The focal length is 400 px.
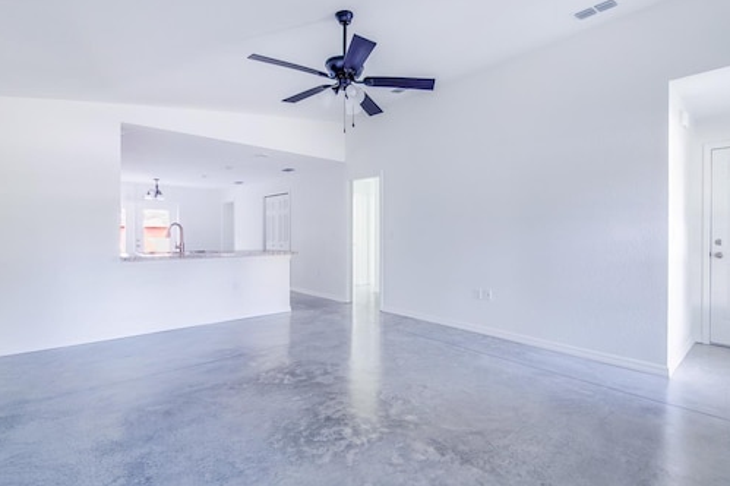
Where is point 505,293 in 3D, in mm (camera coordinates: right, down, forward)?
(1578, 564, 4365)

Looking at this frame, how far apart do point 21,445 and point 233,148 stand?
13.9 feet

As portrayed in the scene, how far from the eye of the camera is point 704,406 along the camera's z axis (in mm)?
2644

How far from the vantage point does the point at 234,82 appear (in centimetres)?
426

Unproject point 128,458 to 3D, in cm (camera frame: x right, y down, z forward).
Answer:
(-127, 117, 226)

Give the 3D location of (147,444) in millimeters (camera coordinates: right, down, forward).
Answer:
(-1244, 1161, 2401)

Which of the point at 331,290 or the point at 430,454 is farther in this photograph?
the point at 331,290

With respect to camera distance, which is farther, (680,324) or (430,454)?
(680,324)

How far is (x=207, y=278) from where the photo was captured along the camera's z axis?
18.1ft

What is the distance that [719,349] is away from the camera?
3.92m

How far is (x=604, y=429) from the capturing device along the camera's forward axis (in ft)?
7.80

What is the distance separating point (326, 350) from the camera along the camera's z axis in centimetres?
418

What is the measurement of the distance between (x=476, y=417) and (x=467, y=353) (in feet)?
4.51

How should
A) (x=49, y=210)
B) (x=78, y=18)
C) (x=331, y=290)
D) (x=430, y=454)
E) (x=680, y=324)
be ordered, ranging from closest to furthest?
(x=430, y=454)
(x=78, y=18)
(x=680, y=324)
(x=49, y=210)
(x=331, y=290)

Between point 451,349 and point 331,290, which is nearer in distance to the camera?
point 451,349

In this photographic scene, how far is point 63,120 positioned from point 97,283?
1758mm

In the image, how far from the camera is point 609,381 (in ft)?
10.2

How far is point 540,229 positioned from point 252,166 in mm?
5138

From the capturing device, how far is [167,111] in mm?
4982

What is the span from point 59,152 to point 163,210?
6.79m

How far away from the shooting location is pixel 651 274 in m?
3.23

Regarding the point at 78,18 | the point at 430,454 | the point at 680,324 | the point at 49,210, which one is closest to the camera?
the point at 430,454

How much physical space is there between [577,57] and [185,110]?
174 inches
